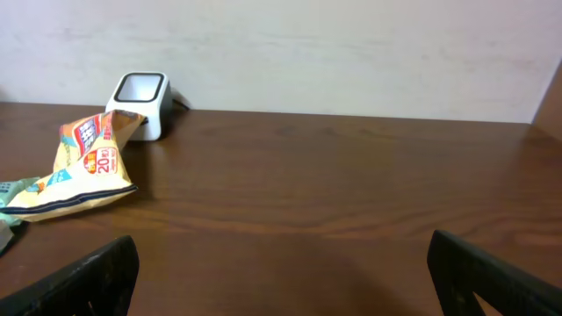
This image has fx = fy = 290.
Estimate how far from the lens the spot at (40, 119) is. Looks like 54.8 cm.
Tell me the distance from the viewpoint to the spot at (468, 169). It's roughly 44.5 cm from the lens.
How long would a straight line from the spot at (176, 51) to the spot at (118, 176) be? Roughly 33.3 cm.
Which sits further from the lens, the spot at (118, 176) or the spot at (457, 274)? That's the spot at (118, 176).
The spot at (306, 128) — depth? 55.0 cm from the camera.
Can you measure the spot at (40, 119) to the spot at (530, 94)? Looks like 98.8 cm.
